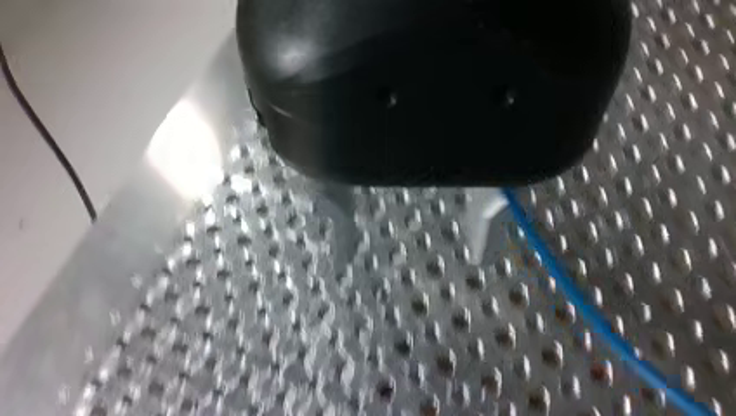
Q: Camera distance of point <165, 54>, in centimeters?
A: ~37.2 centimeters
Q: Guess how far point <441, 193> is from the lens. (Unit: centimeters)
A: ~27.5 centimeters
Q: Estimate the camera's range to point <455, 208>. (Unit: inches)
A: ~10.6 inches
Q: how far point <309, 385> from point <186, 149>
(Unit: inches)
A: ~6.5 inches
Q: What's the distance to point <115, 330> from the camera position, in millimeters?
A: ~269 millimeters
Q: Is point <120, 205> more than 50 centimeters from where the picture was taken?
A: no
